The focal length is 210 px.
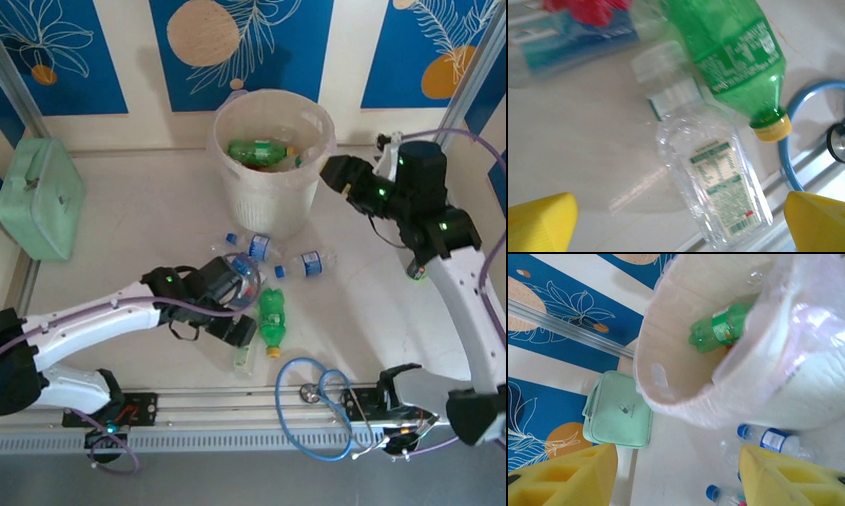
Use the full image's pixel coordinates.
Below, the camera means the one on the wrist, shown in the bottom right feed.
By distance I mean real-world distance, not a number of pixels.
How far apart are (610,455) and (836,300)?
0.190 metres

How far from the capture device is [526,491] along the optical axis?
0.059 m

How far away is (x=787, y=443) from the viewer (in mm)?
346

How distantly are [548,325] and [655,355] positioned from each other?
0.617 meters

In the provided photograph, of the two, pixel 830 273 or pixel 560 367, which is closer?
pixel 830 273

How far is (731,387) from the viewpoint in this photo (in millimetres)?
171

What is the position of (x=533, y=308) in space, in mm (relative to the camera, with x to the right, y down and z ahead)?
(-505, -255, 726)

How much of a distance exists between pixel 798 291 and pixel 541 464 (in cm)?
18.6

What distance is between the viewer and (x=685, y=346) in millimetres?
401

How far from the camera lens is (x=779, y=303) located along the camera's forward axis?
15.4 cm

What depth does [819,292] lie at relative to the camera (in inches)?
6.09

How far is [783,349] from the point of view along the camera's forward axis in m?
0.163

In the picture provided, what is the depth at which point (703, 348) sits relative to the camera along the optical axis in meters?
0.380

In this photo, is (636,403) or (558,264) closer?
(558,264)

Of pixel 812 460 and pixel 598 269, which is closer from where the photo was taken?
pixel 812 460

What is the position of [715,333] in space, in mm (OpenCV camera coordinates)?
(65, -76, 339)

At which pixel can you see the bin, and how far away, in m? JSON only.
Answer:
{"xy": [666, 366], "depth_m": 0.366}

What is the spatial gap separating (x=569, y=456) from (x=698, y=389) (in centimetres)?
31.8
